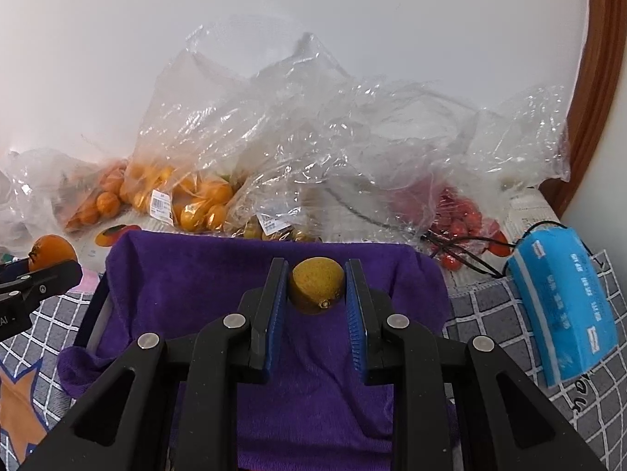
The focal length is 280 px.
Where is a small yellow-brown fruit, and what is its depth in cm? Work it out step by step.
Pixel: (316, 279)
Edges: (316, 257), (316, 314)
Span in pixels = 314 - 257 = 57 px
Physical span ~ 2.3 cm
Distance from the camera = focal length * physical span / span in pixels = 280 * 2.3 / 57 = 11.3 cm
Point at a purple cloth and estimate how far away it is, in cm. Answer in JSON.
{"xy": [314, 421], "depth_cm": 17.3}
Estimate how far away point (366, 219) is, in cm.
29.6
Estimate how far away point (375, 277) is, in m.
0.257
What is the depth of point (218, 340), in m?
0.066
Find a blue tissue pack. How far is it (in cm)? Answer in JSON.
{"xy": [552, 271], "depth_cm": 18.7}
